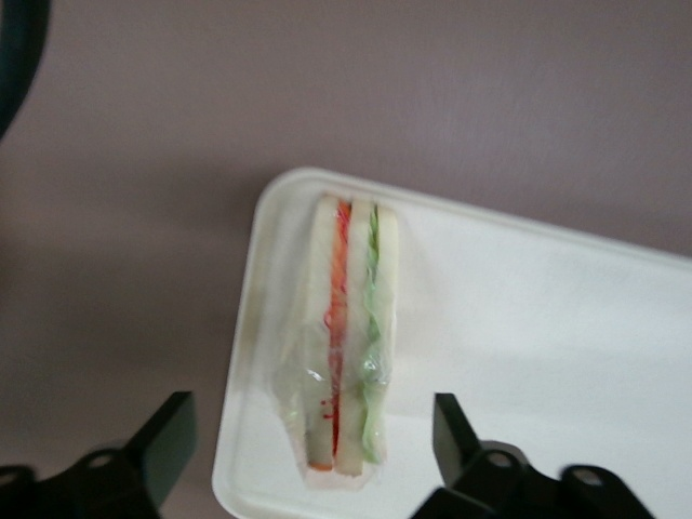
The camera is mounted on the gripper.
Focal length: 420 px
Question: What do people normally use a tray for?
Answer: A tray is normally used for holding or carrying things such as food.

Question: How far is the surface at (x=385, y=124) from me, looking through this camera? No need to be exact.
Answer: About 25 cm

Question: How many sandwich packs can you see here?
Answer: There is one sandwich pack.

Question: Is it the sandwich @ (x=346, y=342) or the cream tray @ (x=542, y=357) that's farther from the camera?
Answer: The cream tray

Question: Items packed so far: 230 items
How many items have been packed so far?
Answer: 230 items

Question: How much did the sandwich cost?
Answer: I can't tell the sandwich's price from the photo.

